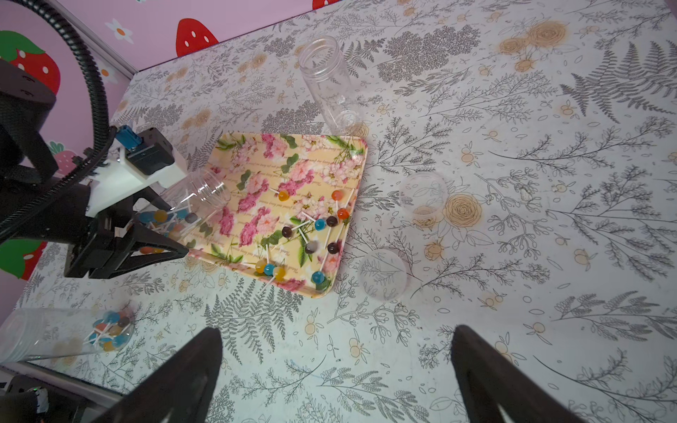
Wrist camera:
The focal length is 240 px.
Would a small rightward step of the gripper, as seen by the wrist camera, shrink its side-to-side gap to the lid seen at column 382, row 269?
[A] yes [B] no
A
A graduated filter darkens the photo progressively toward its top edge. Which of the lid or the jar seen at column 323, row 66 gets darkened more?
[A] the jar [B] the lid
A
